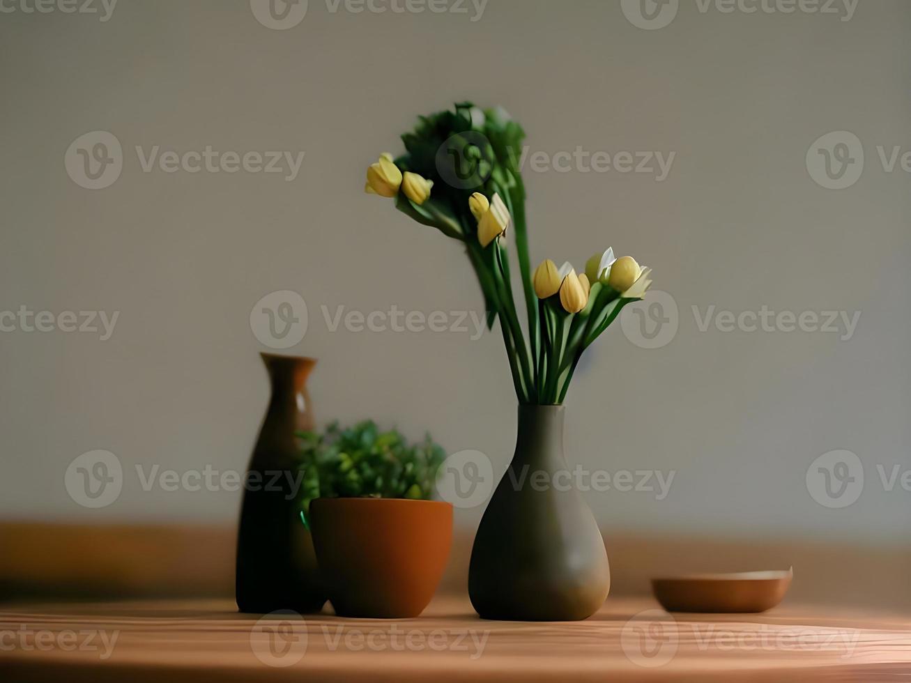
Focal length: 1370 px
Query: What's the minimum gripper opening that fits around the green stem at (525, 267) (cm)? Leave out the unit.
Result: 1.0
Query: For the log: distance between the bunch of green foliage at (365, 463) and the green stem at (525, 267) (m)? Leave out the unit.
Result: 0.224
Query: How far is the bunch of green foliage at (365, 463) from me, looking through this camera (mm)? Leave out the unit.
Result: 1180
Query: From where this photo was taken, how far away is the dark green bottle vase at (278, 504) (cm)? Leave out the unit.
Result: 119.0
